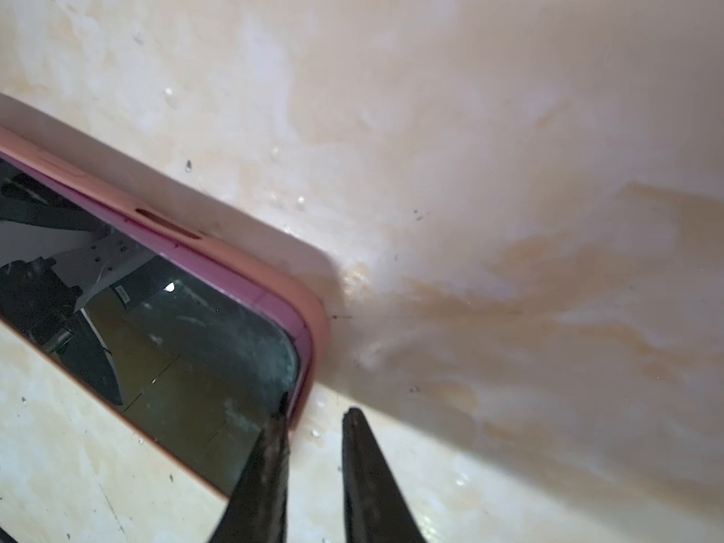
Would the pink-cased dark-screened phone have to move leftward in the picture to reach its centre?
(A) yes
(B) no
B
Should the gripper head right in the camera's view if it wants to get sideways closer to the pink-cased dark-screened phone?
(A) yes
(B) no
B
